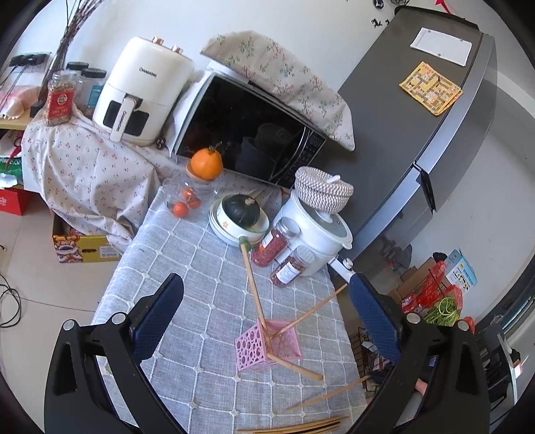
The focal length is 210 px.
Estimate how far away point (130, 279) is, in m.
0.315
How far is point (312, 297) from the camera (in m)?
0.570
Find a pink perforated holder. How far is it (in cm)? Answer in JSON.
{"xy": [251, 356], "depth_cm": 28.7}
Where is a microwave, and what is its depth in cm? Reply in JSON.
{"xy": [264, 141], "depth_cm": 59.6}
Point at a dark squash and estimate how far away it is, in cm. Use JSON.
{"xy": [242, 208], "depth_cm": 54.4}
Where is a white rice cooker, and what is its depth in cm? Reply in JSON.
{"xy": [326, 234], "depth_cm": 51.4}
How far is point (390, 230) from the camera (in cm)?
70.9
